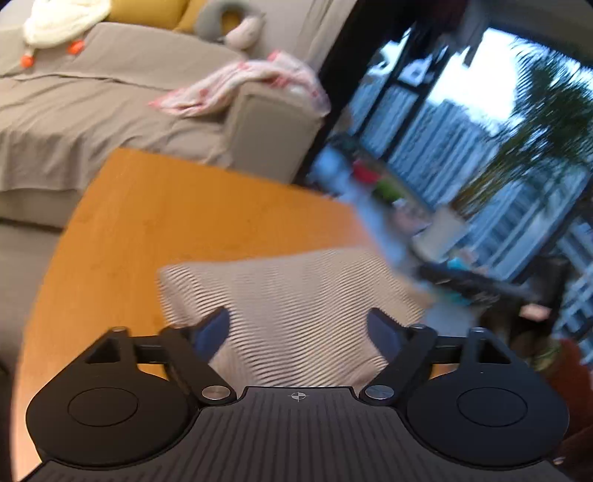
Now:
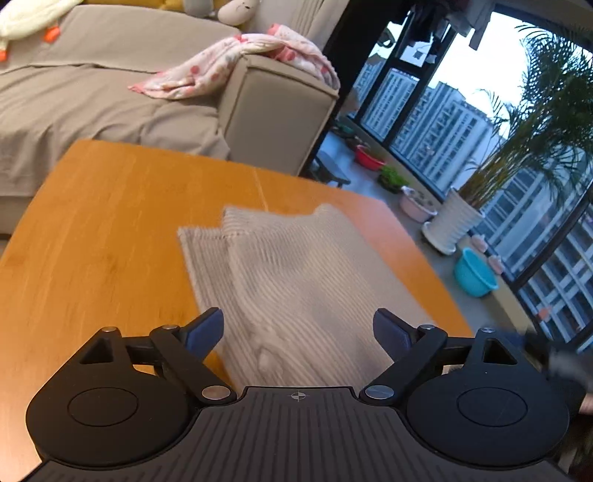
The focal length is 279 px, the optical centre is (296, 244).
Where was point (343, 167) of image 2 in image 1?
[341, 181]
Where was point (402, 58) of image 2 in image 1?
[401, 76]
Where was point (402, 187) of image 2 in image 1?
[396, 200]
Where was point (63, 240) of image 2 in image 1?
[117, 211]
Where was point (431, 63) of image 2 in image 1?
[429, 81]
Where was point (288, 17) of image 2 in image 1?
[288, 42]
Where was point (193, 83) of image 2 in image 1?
[202, 104]
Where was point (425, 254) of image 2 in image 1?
[413, 263]
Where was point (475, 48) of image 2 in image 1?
[468, 65]
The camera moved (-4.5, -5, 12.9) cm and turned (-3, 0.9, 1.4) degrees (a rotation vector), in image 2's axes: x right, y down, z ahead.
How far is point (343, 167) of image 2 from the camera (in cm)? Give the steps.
Match in image 1: (341, 181)
Lens distortion: small
Corrected for the turn = (341, 181) rotated by (3, -0.9, -1.4) degrees = (335, 165)
Shift in x = 335 - 343 = -8 px, too small to triangulate
Depth by eye ≈ 221.9 cm
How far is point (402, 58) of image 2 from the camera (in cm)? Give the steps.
Match in image 1: (401, 76)
Lens distortion: too large to triangulate
Depth by eye ≈ 242.3 cm
